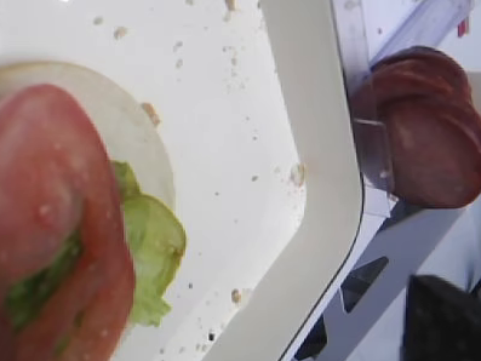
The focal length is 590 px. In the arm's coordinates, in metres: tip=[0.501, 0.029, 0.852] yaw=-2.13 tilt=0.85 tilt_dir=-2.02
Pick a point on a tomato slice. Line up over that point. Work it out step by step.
Tomato slice: pixel (27, 282)
Where the gripper would land: (111, 285)
Gap right in the picture ~ -0.022 m
Gap up in the picture ~ 0.010 m
Picture right, in the arm's axes = (cos(yaw), sin(yaw)) = (cos(-2.13), sin(-2.13)) = (-0.531, -0.848)
Picture up, in the arm's axes = (-sin(yaw), cos(yaw)) = (0.848, -0.531)
Move = gap right * picture right + gap up * picture up = -0.022 * (-0.531, -0.848) + 0.010 * (0.848, -0.531) = (0.020, 0.013) m
New position = tip + move = (0.501, 0.029) + (0.020, 0.013) = (0.521, 0.042) m
Distance to move = sqrt(0.020**2 + 0.013**2) = 0.024 m
Lined up before the move (within 0.02 m)? 0.024 >= 0.02, so no
